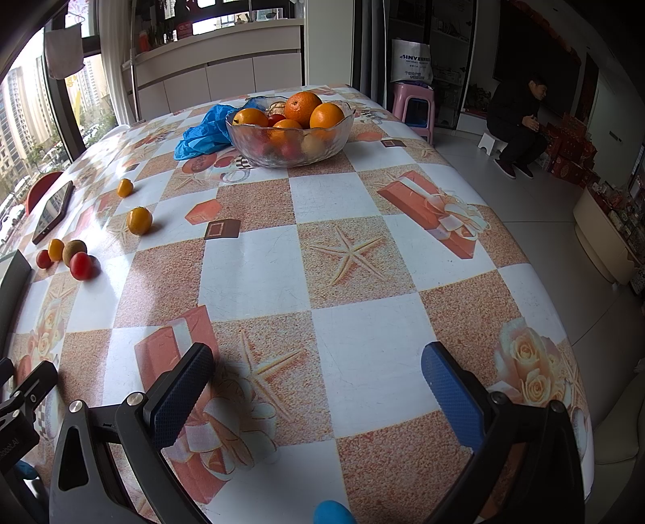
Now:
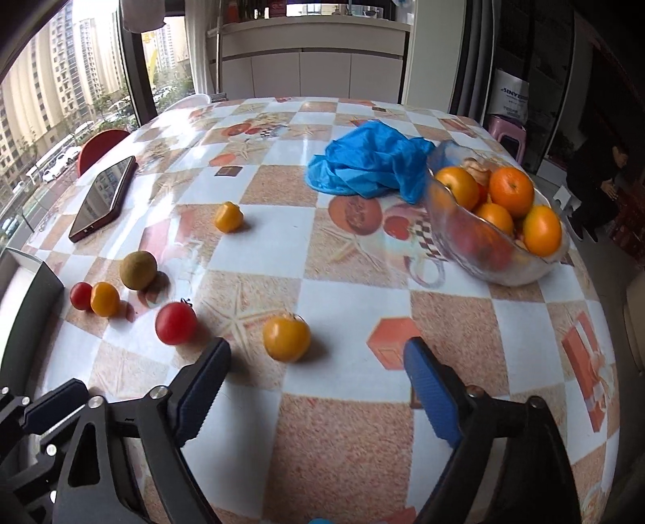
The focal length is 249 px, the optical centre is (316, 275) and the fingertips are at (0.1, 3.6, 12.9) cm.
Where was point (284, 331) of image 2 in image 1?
[133, 213]
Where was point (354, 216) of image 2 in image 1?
[197, 165]
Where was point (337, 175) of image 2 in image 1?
[189, 146]
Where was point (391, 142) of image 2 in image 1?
[222, 114]
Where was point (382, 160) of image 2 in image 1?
[213, 126]
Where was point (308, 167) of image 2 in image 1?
[175, 149]
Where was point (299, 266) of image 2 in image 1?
[158, 197]
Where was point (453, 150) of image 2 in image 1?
[262, 101]
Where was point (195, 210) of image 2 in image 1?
[109, 193]
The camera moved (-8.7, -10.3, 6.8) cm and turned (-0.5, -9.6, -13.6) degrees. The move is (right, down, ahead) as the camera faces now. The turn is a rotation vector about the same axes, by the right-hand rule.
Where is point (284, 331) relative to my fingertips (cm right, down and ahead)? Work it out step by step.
Match in image 1: (133, 213)
Lens distortion: too large to triangulate
Depth ≈ 10.2 cm
Right of the camera = (x - centre x) * depth / focal length = (284 - 316) * 10.2 / 249 = -1.3 cm
Down from the camera = (y - centre y) * depth / focal length = (331 - 275) * 10.2 / 249 = 2.3 cm
Offset = (right, down, depth) - fingertips = (-1.3, 2.3, 10.2) - (0.1, 3.6, 12.9) = (-1.4, -1.3, -2.7) cm
If I closed now, would that point be between the fingertips? no
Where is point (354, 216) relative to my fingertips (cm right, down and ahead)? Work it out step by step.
Match in image 1: (197, 165)
Lens distortion: too large to triangulate
Depth ≈ 17.7 cm
Right of the camera = (x - centre x) * depth / focal length = (354 - 316) * 17.7 / 249 = 2.7 cm
Down from the camera = (y - centre y) * depth / focal length = (216 - 275) * 17.7 / 249 = -4.2 cm
Offset = (right, down, depth) - fingertips = (2.7, -4.2, 17.7) - (0.1, 3.6, 12.9) = (2.6, -7.8, 4.8) cm
If I closed now, would that point be between the fingertips? no
